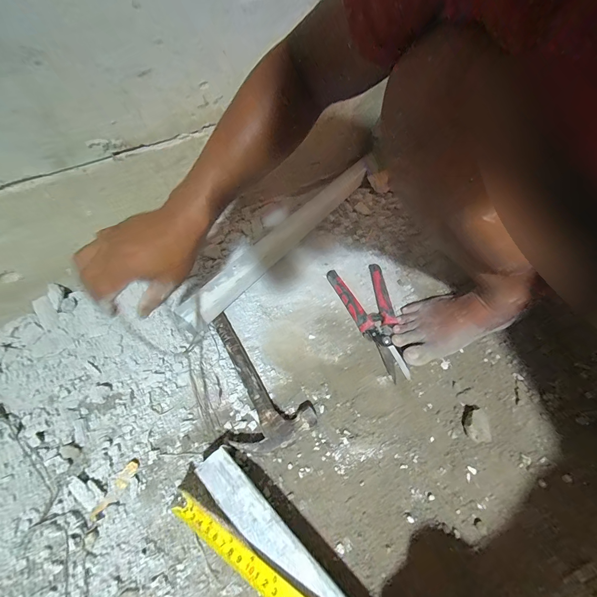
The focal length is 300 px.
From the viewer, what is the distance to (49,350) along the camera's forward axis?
0.463m

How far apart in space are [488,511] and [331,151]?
709mm

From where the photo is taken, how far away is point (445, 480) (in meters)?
0.350

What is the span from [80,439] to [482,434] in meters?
0.498

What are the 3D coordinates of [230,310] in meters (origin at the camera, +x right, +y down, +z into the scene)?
(-0.115, 0.020, 0.509)

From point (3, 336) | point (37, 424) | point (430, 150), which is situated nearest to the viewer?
point (37, 424)

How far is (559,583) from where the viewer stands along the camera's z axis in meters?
0.294

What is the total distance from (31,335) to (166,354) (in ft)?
0.735

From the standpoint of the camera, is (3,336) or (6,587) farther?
(3,336)

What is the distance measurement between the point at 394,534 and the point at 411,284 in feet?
1.237

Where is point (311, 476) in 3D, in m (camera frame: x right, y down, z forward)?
(0.016, 0.208, 0.352)

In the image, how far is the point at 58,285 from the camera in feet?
1.628

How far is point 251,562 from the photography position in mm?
273

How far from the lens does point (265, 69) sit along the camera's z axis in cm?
29.8

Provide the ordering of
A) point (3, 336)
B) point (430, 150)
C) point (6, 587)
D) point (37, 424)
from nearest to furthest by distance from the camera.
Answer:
point (6, 587), point (37, 424), point (3, 336), point (430, 150)

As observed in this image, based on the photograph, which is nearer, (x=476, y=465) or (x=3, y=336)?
(x=476, y=465)

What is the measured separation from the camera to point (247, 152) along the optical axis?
32.0 cm

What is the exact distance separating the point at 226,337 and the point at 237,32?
43.8 centimetres

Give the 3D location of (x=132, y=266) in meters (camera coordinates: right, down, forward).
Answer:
(-0.154, -0.029, 0.279)

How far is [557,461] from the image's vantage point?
364mm

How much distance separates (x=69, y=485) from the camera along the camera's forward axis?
1.123 feet

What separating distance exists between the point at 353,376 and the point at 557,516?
0.261m

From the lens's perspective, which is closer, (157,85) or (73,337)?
(157,85)
